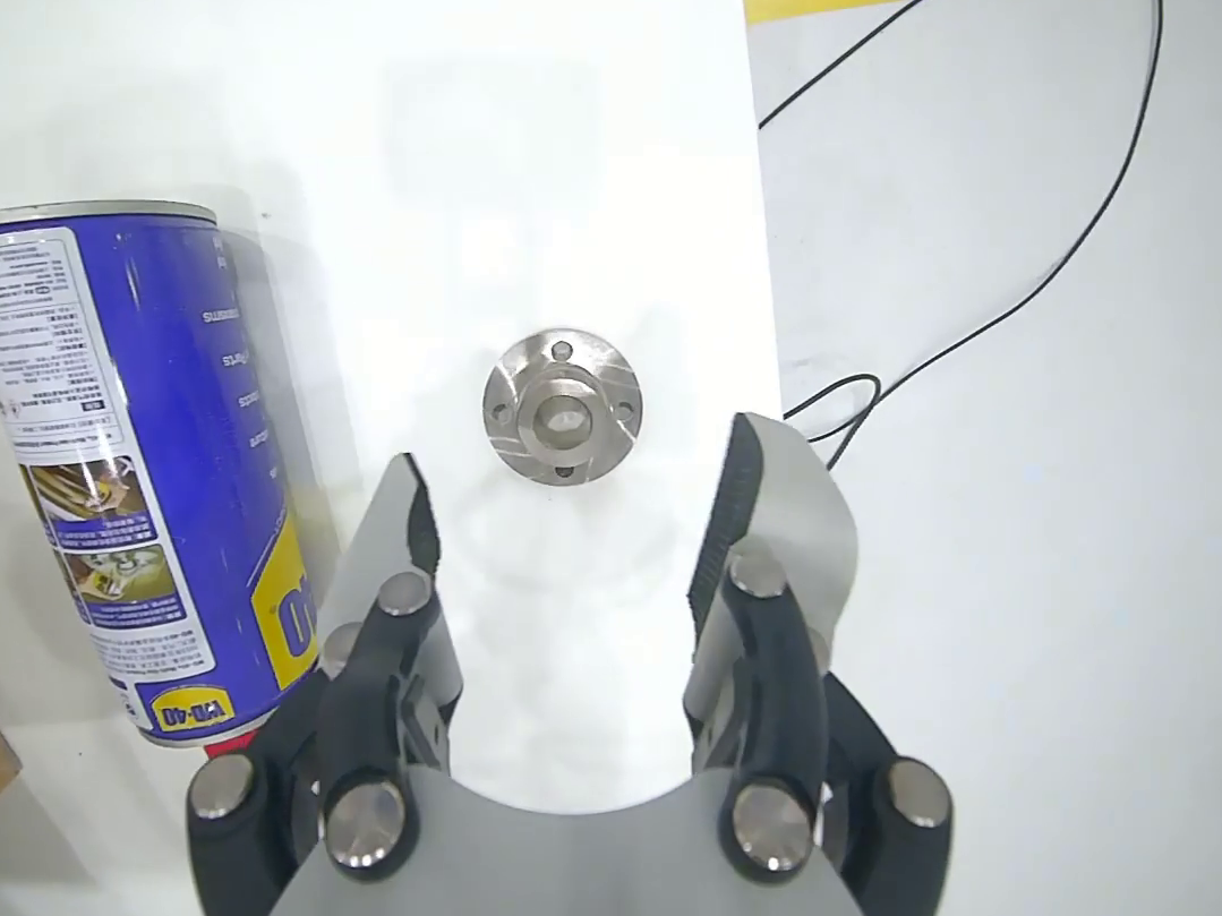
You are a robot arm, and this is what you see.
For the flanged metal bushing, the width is five centimetres.
